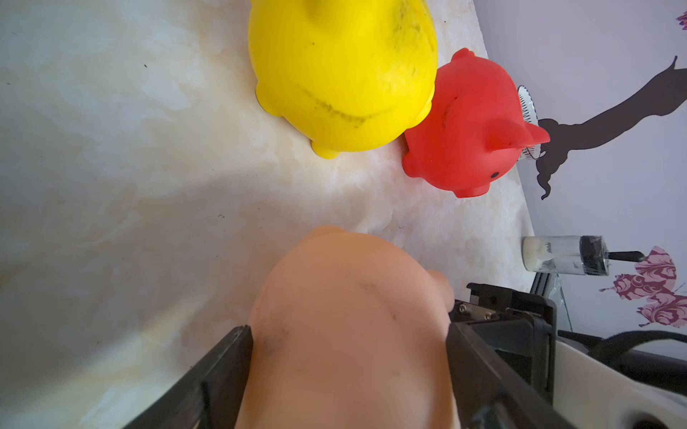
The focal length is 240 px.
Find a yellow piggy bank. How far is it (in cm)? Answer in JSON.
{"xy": [344, 58], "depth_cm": 10.8}
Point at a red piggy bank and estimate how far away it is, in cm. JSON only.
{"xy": [473, 134], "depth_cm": 19.7}
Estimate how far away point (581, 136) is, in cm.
49.2
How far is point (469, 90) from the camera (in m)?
0.198
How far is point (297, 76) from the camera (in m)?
0.117
